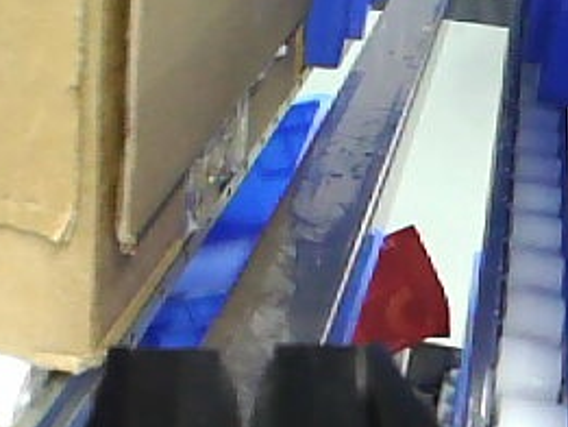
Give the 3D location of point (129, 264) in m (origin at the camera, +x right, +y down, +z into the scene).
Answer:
(-0.053, 0.017, 0.365)

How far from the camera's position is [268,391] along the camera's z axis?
0.108 m

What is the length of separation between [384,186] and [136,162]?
183 mm

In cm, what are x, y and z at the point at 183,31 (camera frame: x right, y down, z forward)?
(-3.4, -6.1, 35.6)

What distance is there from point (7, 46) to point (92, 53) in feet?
0.080

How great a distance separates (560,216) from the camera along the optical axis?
0.510 meters

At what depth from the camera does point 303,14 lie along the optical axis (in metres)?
0.609

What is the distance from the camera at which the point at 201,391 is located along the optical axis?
10.6cm

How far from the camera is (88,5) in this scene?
0.952 feet

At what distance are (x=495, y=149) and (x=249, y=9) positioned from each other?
17.6 cm

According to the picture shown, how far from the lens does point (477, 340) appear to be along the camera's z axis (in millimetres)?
418

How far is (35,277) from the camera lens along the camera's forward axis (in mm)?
337

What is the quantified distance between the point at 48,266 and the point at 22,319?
24mm

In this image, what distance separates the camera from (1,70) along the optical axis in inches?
11.83

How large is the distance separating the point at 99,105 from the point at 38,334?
0.285ft

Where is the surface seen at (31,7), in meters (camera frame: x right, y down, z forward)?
(-0.070, -0.057, 0.291)

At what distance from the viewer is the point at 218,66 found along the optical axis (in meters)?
0.423
